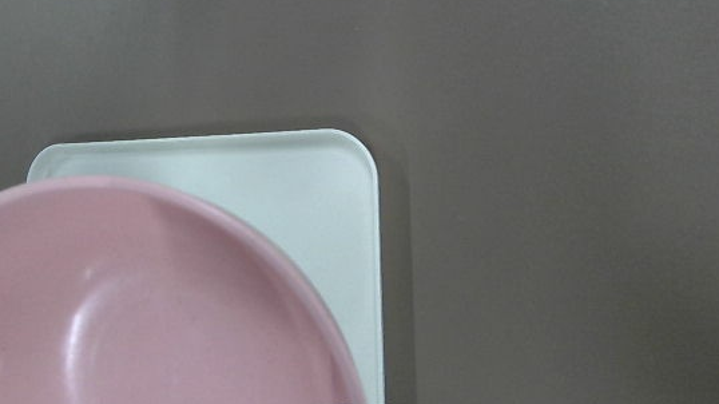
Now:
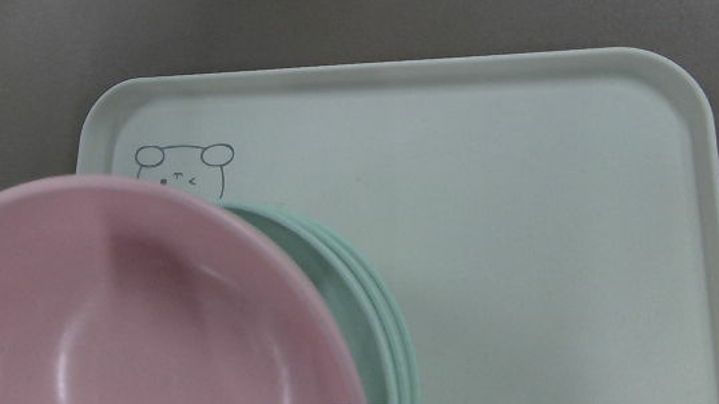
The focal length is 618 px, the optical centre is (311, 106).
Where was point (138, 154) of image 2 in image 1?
hidden
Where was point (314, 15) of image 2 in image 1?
[164, 97]
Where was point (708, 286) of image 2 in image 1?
[377, 282]
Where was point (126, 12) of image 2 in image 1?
[51, 92]
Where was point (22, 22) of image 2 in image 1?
out of view
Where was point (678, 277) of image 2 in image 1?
[361, 276]
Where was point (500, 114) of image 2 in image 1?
[268, 169]
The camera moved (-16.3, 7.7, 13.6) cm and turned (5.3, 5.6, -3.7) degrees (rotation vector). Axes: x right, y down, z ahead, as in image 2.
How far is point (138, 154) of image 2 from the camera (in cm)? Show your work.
Same point in image 1: hidden, so can't triangulate
Depth by eye ≈ 34.2 cm
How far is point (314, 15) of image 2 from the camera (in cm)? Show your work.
Same point in image 1: (164, 97)
Lens distortion: small
Corrected for the turn = (164, 97) rotated by (-5.3, -5.6, 3.7) degrees = (97, 143)
Disparity in x = 97 - 314 = -217 px
Pixels from centre = 97 - 311 = -214 px
Depth = (focal length × move right - pixels from centre × move ahead) / disparity = (618 × (-16.3) - (-214) × 13.6) / (-217) = (-10073.4 - (-2910.4)) / (-217) = -7163 / (-217) = 33.0 cm
